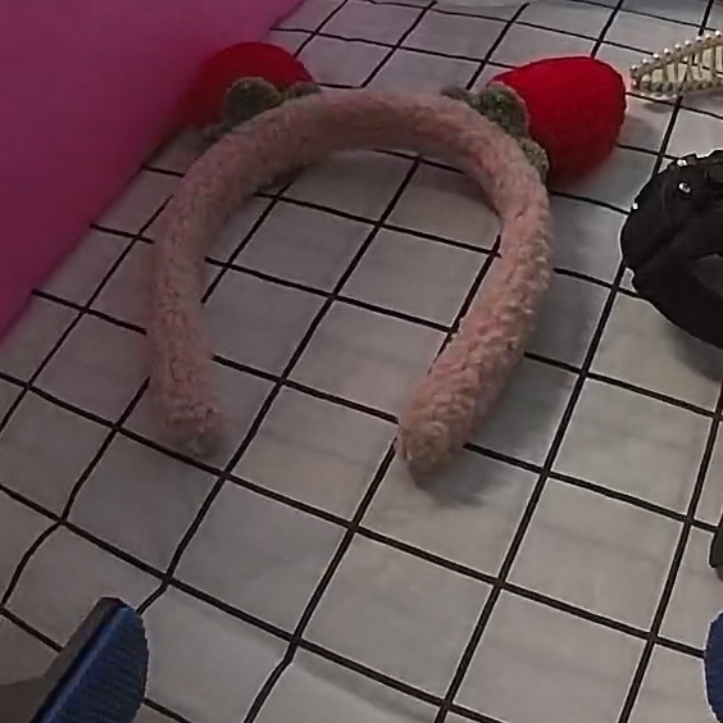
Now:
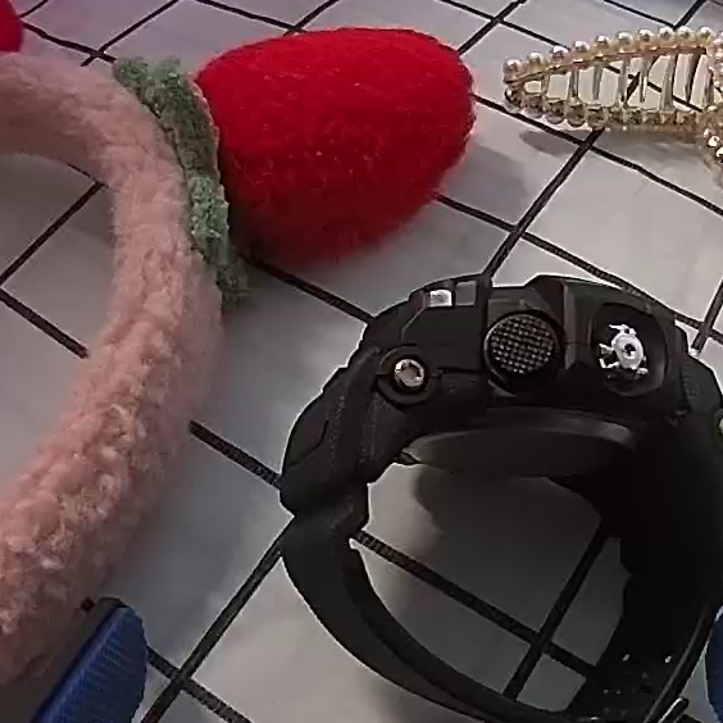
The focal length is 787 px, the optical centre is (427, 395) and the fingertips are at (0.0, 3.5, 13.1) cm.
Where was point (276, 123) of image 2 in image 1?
[548, 112]
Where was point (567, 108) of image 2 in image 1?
[664, 87]
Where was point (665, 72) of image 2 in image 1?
[710, 58]
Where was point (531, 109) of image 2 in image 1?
[646, 91]
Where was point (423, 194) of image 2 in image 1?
[613, 142]
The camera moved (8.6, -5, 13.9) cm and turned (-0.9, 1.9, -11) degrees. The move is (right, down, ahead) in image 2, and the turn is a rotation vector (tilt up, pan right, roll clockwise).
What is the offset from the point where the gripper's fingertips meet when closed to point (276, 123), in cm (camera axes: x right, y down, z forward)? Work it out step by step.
In image 1: (548, 112)
Lens distortion: too large to triangulate
Depth ≈ 14.3 cm
Right of the camera ≈ -2.9 cm
Down from the camera ≈ -5.2 cm
Offset = (right, down, depth) - fingertips = (-2.9, -5.2, 14.3) - (0.0, 3.5, 13.1) = (-2.9, -8.7, 1.2) cm
Is that point where the fingertips would close? no
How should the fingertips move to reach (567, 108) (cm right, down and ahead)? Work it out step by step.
In image 1: (664, 87)
Lens distortion: too large to triangulate
Depth ≈ 18.8 cm
Right of the camera ≈ 3.5 cm
Down from the camera ≈ -7.3 cm
Offset = (right, down, depth) - fingertips = (3.5, -7.3, 18.8) - (0.0, 3.5, 13.1) = (3.5, -10.8, 5.7) cm
Is that point where the fingertips would close? no
